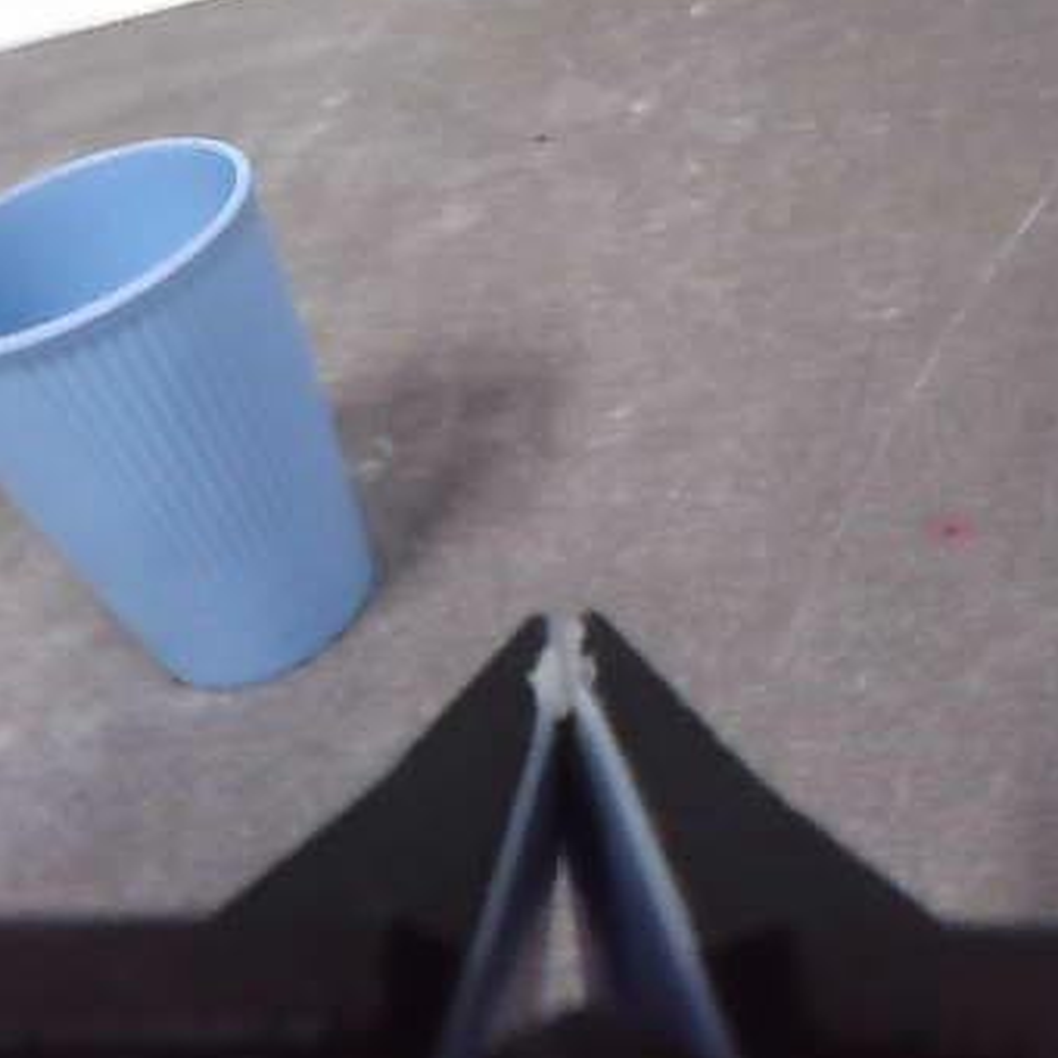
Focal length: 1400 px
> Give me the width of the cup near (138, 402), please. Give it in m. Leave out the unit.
0.070
